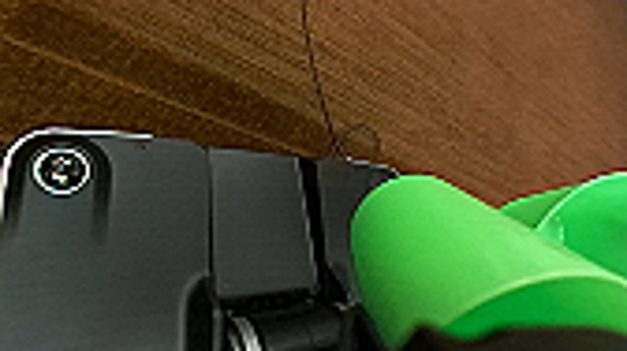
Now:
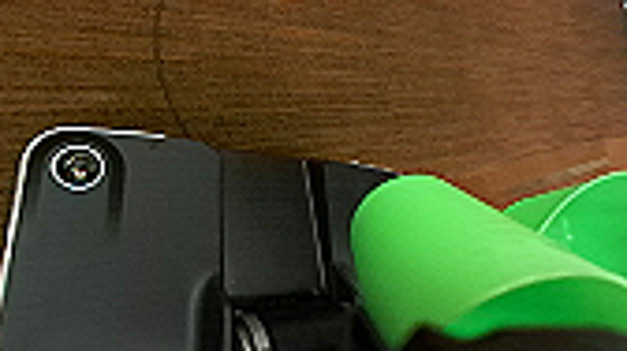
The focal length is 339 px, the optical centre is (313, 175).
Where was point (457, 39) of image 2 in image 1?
[503, 155]
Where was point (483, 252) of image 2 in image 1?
on the gripper
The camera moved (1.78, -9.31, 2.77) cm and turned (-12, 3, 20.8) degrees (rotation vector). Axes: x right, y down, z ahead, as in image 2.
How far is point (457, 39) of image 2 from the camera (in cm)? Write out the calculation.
Match in image 1: (503, 155)
Lens distortion: small
With the camera's turn undone = (503, 155) rotated by (12, -3, -20.8) degrees = (458, 19)
Disparity in y = 19 - 39 = -20 px
Pixels from centre = 19 - 175 = -156 px
Depth = (focal length * move down - pixels from centre * move ahead) / disparity = (339 * (-9.31) - (-156) * 2.77) / (-20) = (-3156.09 - (-432.12)) / (-20) = -2723.97 / (-20) = 136.2 cm
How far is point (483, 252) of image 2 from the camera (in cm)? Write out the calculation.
Match in image 1: it moves with the camera, so can't triangulate
Estimated depth: about 12.4 cm
